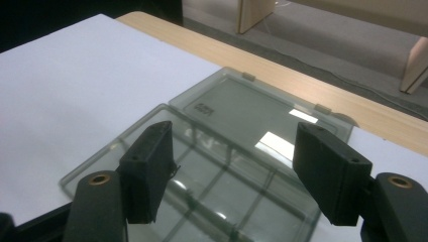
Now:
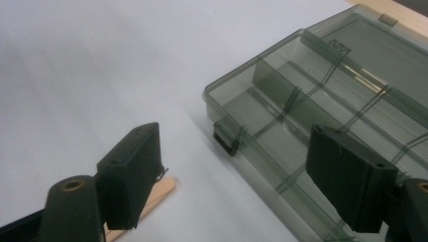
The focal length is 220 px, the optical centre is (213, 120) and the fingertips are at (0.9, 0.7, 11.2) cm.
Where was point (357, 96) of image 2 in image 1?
[219, 154]
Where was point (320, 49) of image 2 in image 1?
[184, 117]
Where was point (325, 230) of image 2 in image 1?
out of view
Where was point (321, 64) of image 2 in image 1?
[188, 128]
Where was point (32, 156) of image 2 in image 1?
out of view
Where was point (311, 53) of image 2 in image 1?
[177, 121]
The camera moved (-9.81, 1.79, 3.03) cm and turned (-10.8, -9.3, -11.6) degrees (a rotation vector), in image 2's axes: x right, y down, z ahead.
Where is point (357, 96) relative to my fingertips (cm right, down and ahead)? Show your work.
In image 1: (219, 154)
Lens distortion: small
With the camera's turn undone = (219, 154) rotated by (10.8, 9.3, 11.6) degrees = (252, 117)
Parallax in x = 252 - 357 = -105 px
Pixels from centre = 252 - 213 = 39 px
Depth = (focal length * move right - pixels from centre * move ahead) / parallax = (220 * (-9.81) - 39 * 3.03) / (-105) = (-2158.2 - 118.17) / (-105) = -2276.37 / (-105) = 21.7 cm
Right of the camera: about 14.3 cm
Down from the camera: about -2.5 cm
From the fingertips = (right, down, depth) - fingertips = (14.3, -2.5, 21.7) - (0.9, 0.7, 11.2) = (13.4, -3.2, 10.5) cm
Between the fingers? no
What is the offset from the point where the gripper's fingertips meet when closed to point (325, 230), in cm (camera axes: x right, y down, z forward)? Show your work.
In image 1: out of view, so can't triangulate
Estimated depth: about 14.3 cm
Right of the camera = (x - centre x) * depth / focal length = (325 - 213) * 14.3 / 220 = 7.3 cm
Down from the camera = (y - centre y) * depth / focal length = (230 - 120) * 14.3 / 220 = 7.2 cm
From the fingertips = (right, down, depth) - fingertips = (7.3, 7.2, 14.3) - (0.9, 0.7, 11.2) = (6.4, 6.5, 3.1) cm
Between the fingers? no
